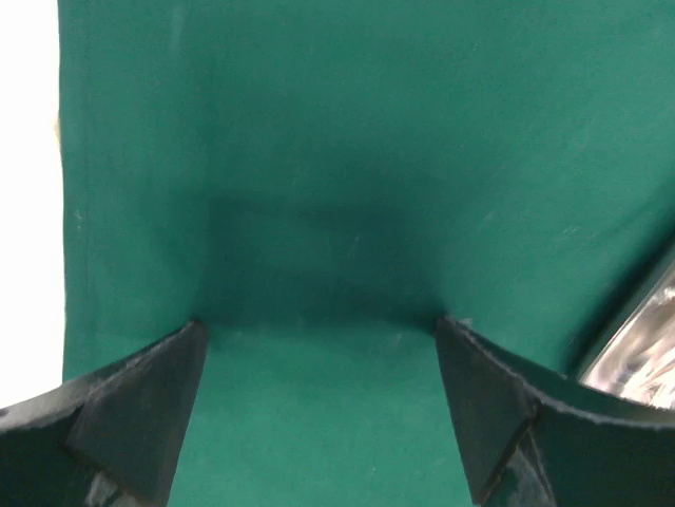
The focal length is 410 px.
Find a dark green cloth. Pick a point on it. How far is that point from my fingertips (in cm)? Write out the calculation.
Where the fingertips would meet: at (321, 325), depth: about 14.8 cm
Dark green cloth: at (308, 176), depth: about 11.9 cm
Ahead = object depth - fingertip depth = 11.9 - 14.8 = -2.9 cm
Right of the fingertips: about -0.2 cm
Down from the fingertips: about -4.8 cm
Straight-line distance = sqrt(ahead^2 + right^2 + down^2) = sqrt((-2.9)^2 + (-0.2)^2 + (-4.8)^2) = 5.6 cm
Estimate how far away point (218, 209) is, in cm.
12.3
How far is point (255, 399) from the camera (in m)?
0.161
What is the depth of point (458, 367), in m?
0.123
